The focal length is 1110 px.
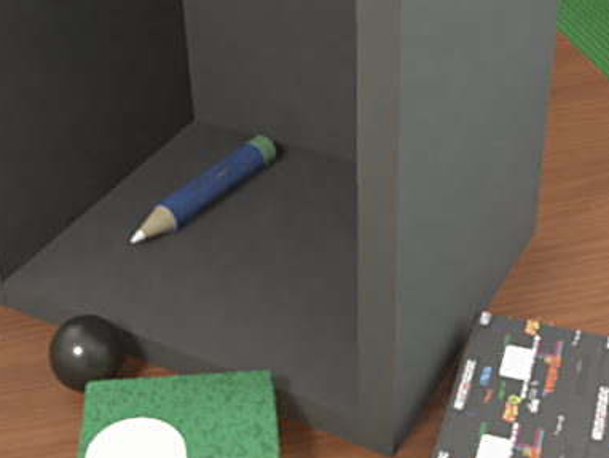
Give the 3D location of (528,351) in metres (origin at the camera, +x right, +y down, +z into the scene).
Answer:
(0.108, 0.059, 0.551)

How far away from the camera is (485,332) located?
1.847ft

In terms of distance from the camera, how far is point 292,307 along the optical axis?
596mm

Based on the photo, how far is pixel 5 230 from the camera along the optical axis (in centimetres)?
60.8

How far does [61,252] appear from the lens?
0.640m

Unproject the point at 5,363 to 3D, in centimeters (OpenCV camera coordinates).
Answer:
(-16.0, 7.2, 59.1)

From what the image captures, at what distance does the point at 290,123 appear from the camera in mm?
718

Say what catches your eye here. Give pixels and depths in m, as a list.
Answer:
- marker [208, 187]: 0.661 m
- ball [86, 351]: 0.547 m

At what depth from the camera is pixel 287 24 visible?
0.676 metres

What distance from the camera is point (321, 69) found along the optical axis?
682mm

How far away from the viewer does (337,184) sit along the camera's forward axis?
2.259ft
